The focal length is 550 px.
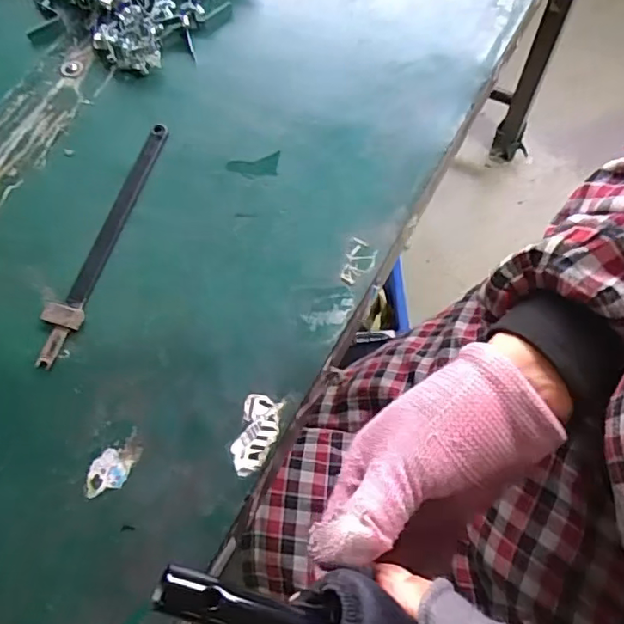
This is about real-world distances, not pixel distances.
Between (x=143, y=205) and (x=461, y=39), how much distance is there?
0.255 m

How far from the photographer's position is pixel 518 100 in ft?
3.441

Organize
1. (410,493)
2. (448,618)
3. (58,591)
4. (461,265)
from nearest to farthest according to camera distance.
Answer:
(448,618)
(410,493)
(58,591)
(461,265)

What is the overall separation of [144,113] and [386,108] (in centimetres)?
16.8

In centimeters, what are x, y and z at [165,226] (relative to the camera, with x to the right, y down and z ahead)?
(-9.3, -5.4, 34.8)

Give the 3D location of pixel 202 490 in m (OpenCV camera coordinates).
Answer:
(-0.057, 0.092, 0.284)

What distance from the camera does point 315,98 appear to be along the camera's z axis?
0.383 meters

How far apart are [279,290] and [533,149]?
1.021m

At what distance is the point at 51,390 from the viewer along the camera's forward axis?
31.1 cm

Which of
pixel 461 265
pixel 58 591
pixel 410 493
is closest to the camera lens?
pixel 410 493

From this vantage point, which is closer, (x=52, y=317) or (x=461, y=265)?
(x=52, y=317)

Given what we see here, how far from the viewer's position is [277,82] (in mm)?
386

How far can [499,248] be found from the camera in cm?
108.2

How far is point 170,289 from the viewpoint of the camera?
13.02 inches

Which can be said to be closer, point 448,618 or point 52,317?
point 448,618

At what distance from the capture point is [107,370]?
12.32 inches

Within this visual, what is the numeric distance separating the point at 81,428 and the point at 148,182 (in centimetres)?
16.1

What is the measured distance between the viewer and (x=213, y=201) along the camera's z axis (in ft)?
1.157

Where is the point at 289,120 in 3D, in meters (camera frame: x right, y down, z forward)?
(-0.016, -0.131, 0.375)

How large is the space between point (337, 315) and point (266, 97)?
0.564 ft

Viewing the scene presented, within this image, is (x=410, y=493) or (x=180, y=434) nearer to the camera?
(x=410, y=493)

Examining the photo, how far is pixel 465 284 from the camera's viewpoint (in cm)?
107.5
